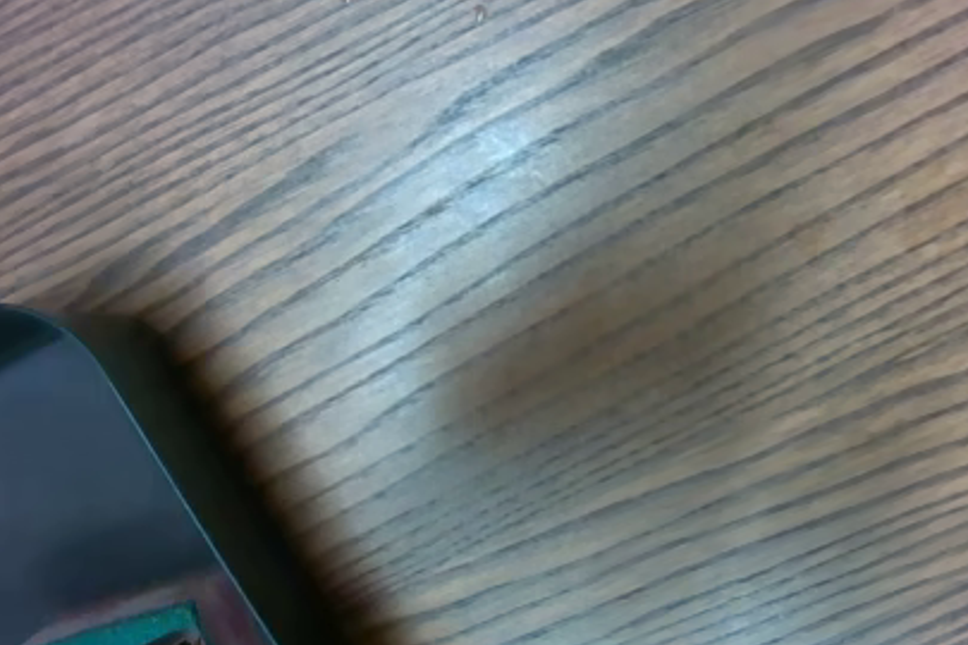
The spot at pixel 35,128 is 0 mm above the table.
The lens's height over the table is 212 mm.
